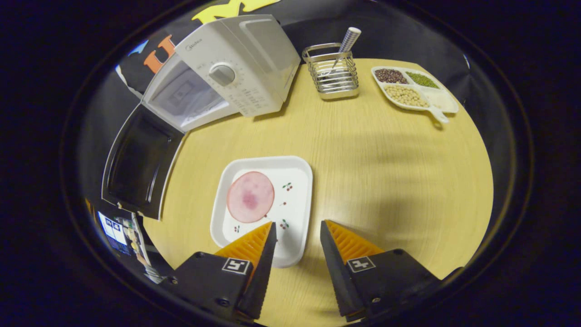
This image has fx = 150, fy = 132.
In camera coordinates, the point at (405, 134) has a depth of 15 centimetres.
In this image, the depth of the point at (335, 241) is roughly 10 centimetres.
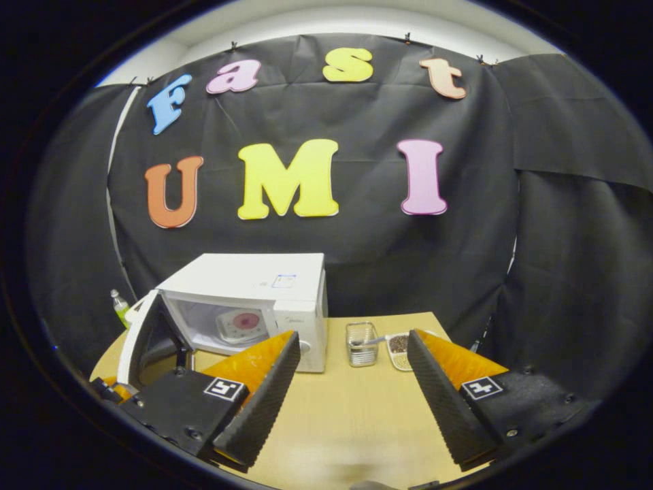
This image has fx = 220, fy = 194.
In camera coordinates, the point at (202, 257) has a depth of 68 centimetres.
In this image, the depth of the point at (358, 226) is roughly 78 centimetres.
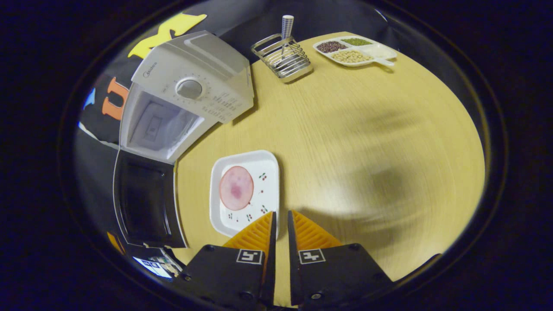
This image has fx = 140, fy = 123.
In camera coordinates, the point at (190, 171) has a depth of 35 centimetres.
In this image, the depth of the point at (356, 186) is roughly 13 centimetres.
